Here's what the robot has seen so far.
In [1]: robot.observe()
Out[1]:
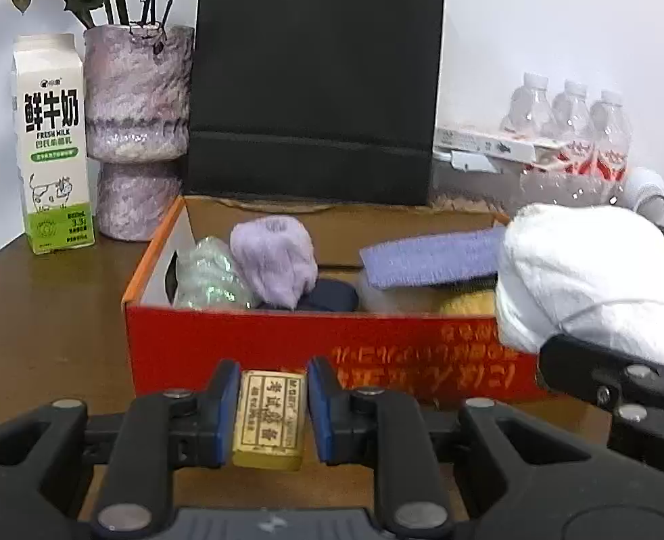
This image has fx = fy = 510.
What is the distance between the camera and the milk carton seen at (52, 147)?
about 0.448 m

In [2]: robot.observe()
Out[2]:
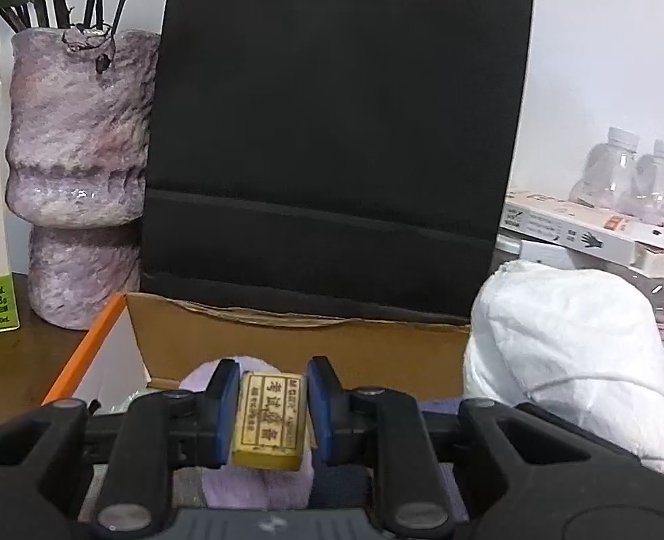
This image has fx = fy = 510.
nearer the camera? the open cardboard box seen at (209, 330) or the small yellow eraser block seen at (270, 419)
the small yellow eraser block

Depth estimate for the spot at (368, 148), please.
about 0.331 m

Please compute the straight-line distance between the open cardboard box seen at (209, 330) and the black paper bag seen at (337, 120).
about 0.162 m

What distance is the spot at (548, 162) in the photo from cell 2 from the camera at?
about 0.447 m

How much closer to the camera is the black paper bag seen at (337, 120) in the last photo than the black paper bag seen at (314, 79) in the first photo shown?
0.157 m

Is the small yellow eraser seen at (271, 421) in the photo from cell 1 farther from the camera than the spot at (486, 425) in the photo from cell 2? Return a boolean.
true

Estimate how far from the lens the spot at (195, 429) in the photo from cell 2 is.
about 0.096 m

